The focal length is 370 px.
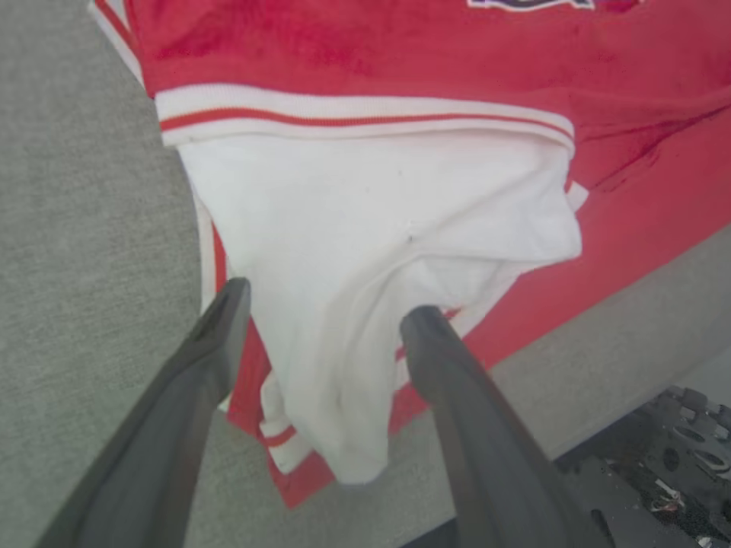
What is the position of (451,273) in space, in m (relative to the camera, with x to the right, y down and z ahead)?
(0.030, 0.000, 0.137)

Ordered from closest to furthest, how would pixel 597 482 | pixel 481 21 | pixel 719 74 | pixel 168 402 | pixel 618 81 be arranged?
pixel 168 402, pixel 481 21, pixel 618 81, pixel 719 74, pixel 597 482

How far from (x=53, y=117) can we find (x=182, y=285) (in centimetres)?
7.8

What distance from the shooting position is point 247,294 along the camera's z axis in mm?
99

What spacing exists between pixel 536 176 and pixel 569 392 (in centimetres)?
10.5

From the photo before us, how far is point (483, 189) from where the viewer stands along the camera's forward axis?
14.5 centimetres

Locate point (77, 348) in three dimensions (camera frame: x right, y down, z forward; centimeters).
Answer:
(-9.7, 2.5, 11.8)

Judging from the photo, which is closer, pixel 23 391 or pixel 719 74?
pixel 23 391

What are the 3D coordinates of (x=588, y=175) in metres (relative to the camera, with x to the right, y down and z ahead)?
(0.107, -0.048, 0.184)

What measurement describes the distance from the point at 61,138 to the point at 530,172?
17.6 cm

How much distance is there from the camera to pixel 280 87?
13.7cm

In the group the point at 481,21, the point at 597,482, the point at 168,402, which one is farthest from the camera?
the point at 597,482

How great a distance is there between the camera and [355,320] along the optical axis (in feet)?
0.422

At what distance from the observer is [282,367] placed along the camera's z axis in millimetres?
126

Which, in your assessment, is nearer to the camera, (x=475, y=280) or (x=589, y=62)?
(x=475, y=280)

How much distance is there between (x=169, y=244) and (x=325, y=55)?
98 mm

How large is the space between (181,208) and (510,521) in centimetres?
13.1

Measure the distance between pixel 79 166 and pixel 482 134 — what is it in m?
0.153

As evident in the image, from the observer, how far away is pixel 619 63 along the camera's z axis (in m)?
0.194

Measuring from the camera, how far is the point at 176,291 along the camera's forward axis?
0.422 feet

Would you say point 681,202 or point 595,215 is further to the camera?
point 681,202

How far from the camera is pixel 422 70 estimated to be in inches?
6.29

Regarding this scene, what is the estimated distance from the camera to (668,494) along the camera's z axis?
439 millimetres
